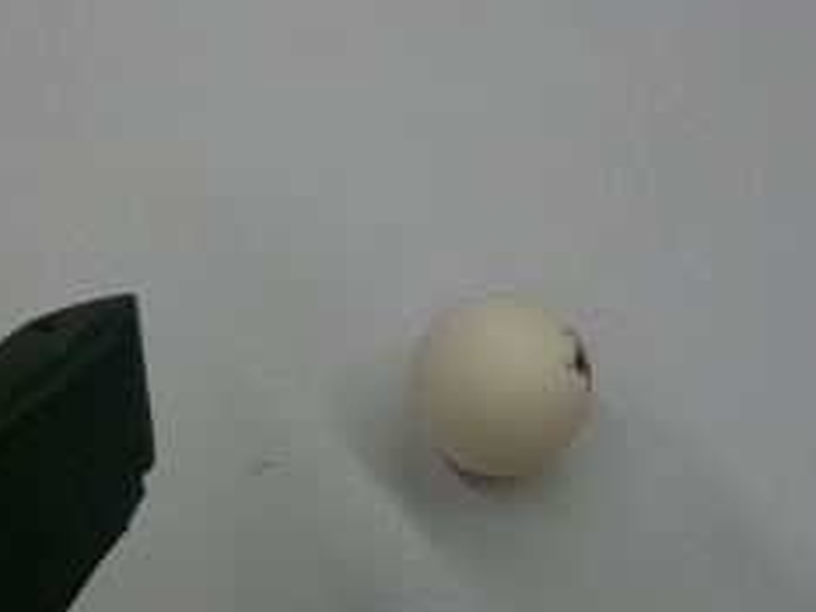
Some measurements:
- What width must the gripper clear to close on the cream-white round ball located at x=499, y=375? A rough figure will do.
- 4 cm.
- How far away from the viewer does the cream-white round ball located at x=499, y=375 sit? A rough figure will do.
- 15 cm.
